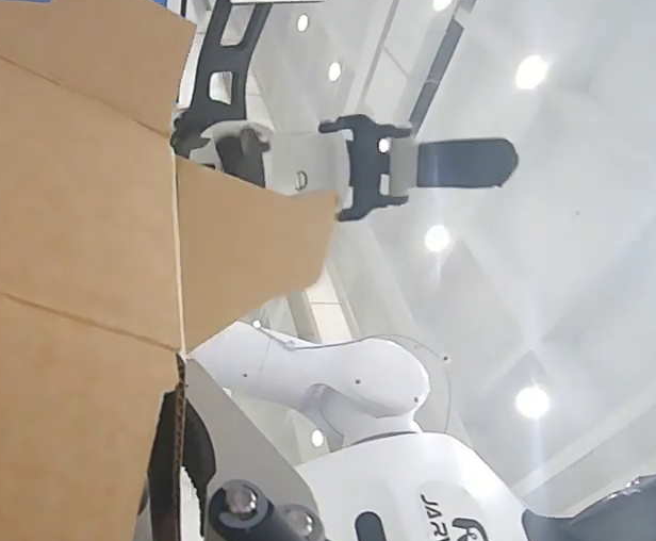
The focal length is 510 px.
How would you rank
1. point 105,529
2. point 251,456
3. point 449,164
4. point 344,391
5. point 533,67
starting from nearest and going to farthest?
1. point 105,529
2. point 251,456
3. point 449,164
4. point 344,391
5. point 533,67

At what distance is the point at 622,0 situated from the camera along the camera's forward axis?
186.52 inches

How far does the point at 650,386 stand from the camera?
14.359 ft

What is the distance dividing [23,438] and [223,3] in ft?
0.771

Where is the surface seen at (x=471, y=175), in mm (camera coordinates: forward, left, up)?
(257, -60, 40)

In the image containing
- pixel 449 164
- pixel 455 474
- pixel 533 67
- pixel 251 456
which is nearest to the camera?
pixel 251 456

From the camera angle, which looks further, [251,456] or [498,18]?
[498,18]

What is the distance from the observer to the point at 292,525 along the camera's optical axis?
0.274ft

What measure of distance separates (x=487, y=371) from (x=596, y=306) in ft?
3.395

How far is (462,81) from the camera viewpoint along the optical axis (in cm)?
586.2

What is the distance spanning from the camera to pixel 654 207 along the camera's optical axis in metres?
4.576

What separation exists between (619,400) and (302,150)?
16.164 feet

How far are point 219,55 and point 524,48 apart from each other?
5658 mm

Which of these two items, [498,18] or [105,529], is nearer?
[105,529]

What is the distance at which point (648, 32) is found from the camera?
15.157ft

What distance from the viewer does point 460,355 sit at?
5.543 meters

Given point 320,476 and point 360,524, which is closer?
point 360,524

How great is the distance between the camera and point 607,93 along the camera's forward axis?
4.885 metres

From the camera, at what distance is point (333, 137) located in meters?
0.256

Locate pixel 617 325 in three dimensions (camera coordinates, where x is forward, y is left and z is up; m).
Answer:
(4.718, -2.255, -0.463)

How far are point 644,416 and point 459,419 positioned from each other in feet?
4.938

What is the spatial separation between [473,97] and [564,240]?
1698mm

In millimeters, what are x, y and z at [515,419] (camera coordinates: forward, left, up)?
(4997, -1671, -1340)
